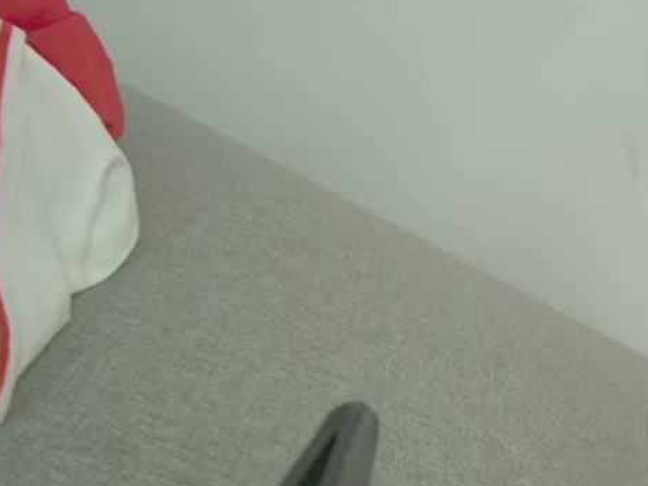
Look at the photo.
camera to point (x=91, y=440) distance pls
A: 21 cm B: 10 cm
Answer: A
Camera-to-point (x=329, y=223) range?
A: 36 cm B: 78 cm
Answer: A
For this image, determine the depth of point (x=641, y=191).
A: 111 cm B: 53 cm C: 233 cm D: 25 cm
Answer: B
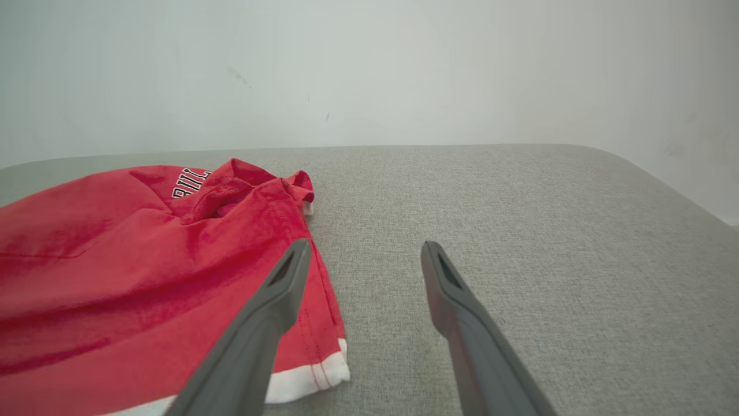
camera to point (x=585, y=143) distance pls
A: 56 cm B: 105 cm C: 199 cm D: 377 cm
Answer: A
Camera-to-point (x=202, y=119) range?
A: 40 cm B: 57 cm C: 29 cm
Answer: B
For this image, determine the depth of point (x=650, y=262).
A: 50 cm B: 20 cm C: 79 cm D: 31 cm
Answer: B
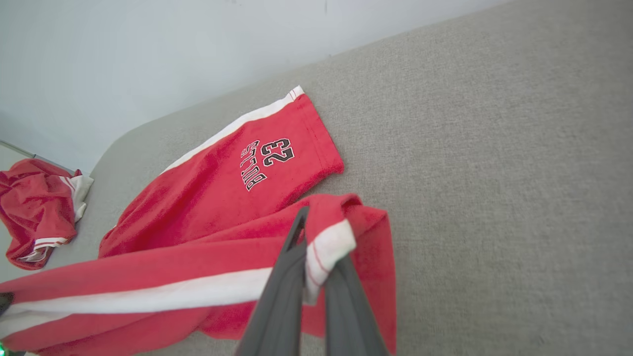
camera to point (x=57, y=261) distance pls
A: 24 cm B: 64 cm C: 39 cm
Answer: C
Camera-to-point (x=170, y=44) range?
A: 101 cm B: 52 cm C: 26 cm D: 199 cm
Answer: B
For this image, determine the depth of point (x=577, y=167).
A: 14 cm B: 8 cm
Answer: A
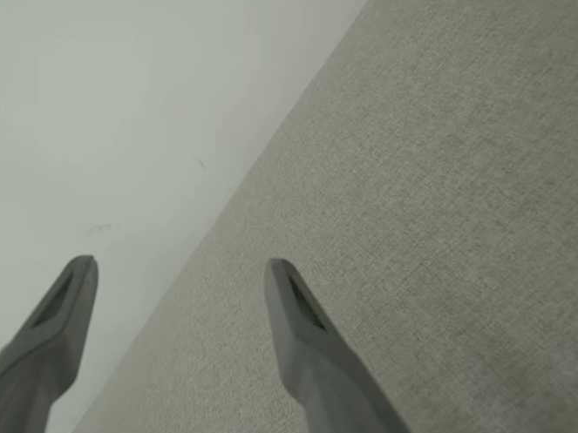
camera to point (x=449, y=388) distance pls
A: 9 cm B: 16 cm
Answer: B
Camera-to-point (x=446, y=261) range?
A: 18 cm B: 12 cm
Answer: A
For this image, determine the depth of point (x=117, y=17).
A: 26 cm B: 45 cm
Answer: B
